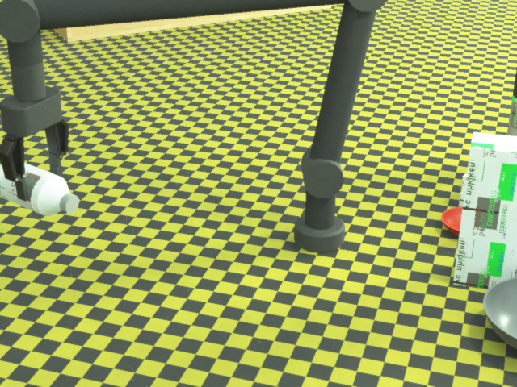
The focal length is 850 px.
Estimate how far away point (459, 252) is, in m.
1.273
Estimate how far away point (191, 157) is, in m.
1.724
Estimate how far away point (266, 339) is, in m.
1.172
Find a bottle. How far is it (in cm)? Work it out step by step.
Pixel: (40, 192)
Edges: (30, 209), (45, 170)
Span in pixels = √((45 − 30)² + (209 − 170)²) = 42 px
Physical span ≈ 6.5 cm
Depth = focal length × physical span / span in pixels = 850 × 6.5 / 42 = 131.5 cm
